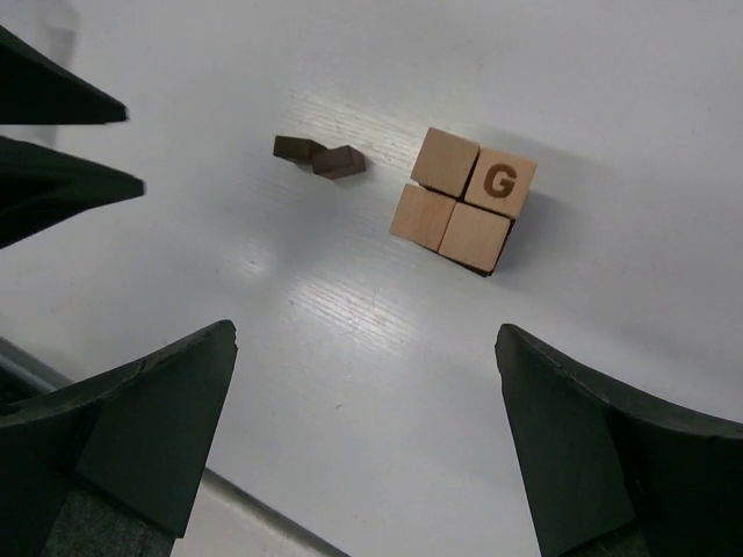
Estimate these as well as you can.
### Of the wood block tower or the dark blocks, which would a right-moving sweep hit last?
The wood block tower

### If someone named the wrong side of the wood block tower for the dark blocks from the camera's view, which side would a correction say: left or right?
Left

